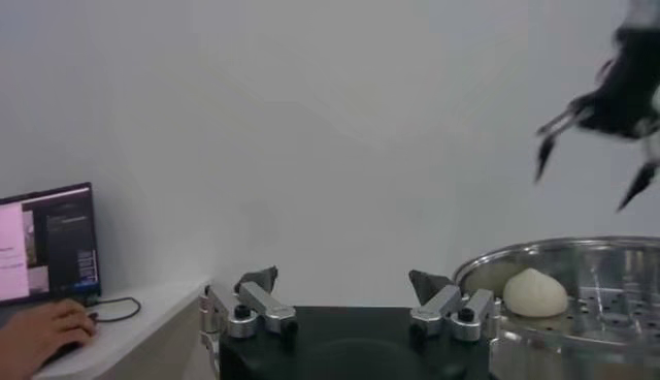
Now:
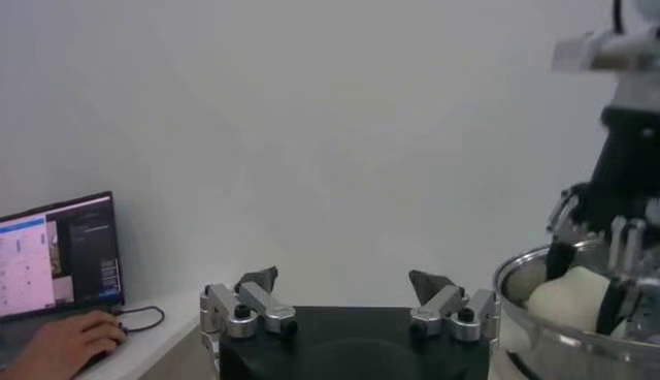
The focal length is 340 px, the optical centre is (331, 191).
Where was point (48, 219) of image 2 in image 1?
[24, 208]
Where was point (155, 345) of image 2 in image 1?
[129, 335]
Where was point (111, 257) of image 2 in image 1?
[89, 248]
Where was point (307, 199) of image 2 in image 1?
[285, 197]
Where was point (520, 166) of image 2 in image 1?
[487, 173]
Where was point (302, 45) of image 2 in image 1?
[285, 47]
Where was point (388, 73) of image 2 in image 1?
[366, 78]
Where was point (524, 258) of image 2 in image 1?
[482, 260]
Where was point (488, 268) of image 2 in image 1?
[455, 268]
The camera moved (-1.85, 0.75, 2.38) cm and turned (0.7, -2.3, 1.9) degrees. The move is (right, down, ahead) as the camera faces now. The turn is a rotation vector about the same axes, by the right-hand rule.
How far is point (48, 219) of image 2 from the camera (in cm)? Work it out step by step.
In image 1: (24, 208)
Lens distortion: small
Corrected for the turn = (24, 208) rotated by (-0.7, 2.3, -1.9) degrees = (48, 221)
Disparity in y = 221 - 219 = 2 px, too small to triangulate
Depth ≈ 76.5 cm
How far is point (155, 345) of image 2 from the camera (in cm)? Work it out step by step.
In image 1: (129, 335)
Lens distortion: small
Corrected for the turn = (129, 335) rotated by (-0.7, 2.3, -1.9) degrees = (151, 343)
Disparity in x = 151 - 155 = -4 px, too small to triangulate
Depth ≈ 47.8 cm
